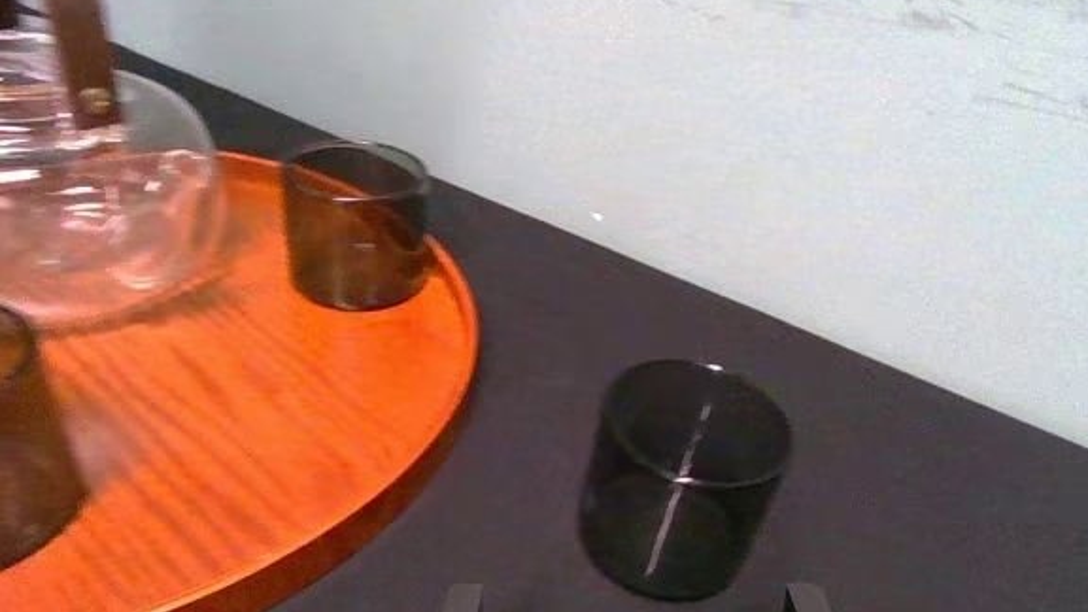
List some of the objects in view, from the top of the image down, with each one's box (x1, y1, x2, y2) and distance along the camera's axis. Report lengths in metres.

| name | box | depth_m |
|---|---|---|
| dark glass cup | [281, 140, 433, 310] | 0.324 |
| dark glass cup | [580, 361, 791, 601] | 0.299 |

